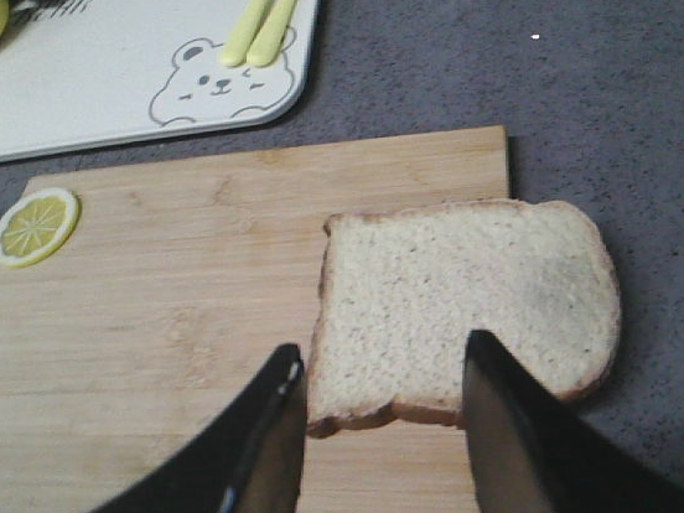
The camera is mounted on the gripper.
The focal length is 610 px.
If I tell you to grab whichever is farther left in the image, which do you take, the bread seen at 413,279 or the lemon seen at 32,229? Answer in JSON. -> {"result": "the lemon"}
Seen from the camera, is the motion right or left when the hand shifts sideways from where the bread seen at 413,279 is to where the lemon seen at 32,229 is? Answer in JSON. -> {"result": "left"}
